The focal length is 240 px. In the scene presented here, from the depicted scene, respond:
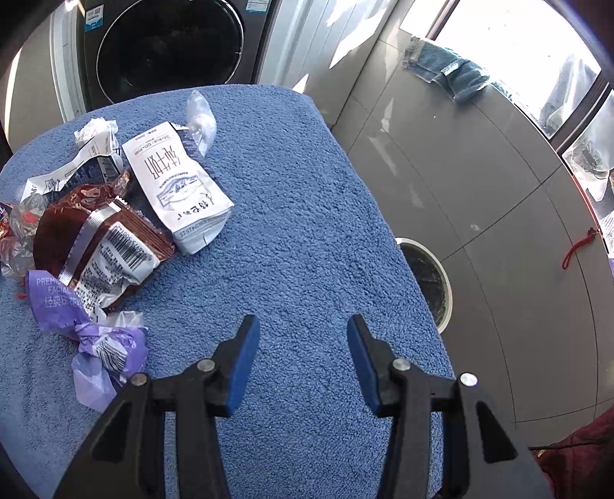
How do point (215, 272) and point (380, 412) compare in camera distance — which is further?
point (215, 272)

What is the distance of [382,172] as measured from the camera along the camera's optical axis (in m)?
0.808

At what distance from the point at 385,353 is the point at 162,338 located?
0.141m

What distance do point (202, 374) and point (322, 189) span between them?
21.0 centimetres

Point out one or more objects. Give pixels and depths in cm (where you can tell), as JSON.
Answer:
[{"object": "blue towel", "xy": [307, 230], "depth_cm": 21.0}, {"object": "purple wrapper", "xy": [96, 338]}, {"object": "washing machine", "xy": [169, 50]}, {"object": "round waste bin", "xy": [429, 280], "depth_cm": 57.2}, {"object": "white milk pouch", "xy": [180, 192], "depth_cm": 15.9}, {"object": "brown foil wrapper", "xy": [93, 245]}]

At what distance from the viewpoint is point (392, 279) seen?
0.687 feet

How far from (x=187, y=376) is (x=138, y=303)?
0.105 metres

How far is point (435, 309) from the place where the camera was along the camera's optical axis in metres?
0.530

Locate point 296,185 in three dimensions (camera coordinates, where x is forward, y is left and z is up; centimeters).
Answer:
(23.1, 0.8, 7.4)

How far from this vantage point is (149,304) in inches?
5.59

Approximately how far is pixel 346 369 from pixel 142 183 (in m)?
0.219

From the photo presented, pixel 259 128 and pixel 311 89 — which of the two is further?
pixel 311 89

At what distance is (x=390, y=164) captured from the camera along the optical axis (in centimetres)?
76.0

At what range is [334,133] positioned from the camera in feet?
3.326

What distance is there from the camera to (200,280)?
0.163 metres

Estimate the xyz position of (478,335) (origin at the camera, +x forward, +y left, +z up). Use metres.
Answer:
(0.531, -0.521, -0.229)

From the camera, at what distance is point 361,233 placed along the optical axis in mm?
225
